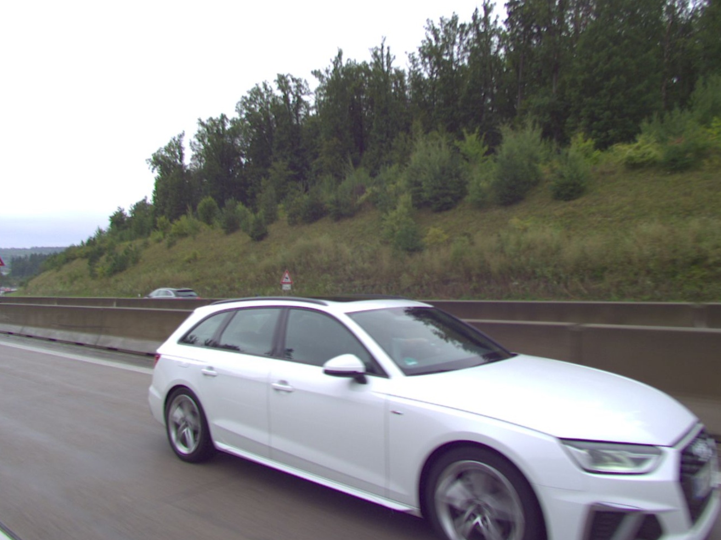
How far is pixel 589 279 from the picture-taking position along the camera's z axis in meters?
28.9

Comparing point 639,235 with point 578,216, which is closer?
point 639,235

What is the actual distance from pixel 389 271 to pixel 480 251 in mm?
6675

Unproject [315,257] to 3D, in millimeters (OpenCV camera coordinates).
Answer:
(-3703, -1020, 45188)

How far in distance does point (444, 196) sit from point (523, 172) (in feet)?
21.0

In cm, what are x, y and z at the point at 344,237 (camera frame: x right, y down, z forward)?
(-149, -287, 4971)

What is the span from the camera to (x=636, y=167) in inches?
1481

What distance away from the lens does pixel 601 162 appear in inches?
1879

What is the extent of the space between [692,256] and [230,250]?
47593mm

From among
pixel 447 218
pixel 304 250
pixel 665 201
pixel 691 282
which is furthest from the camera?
pixel 304 250

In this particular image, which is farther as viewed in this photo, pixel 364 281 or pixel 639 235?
pixel 364 281

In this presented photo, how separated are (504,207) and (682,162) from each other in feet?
37.5

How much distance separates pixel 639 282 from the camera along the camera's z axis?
2736 centimetres

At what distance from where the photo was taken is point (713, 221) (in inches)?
1057

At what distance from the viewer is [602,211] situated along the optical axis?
34240 millimetres

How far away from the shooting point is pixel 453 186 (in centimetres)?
4393

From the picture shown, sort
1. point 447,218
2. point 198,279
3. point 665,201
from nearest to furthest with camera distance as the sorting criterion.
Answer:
1. point 665,201
2. point 447,218
3. point 198,279

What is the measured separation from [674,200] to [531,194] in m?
10.6

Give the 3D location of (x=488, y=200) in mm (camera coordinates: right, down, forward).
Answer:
(10031, -5322, 43283)

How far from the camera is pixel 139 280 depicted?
66383 millimetres

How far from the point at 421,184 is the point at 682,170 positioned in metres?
19.4

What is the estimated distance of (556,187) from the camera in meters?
37.4

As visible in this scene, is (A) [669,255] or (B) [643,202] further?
(B) [643,202]
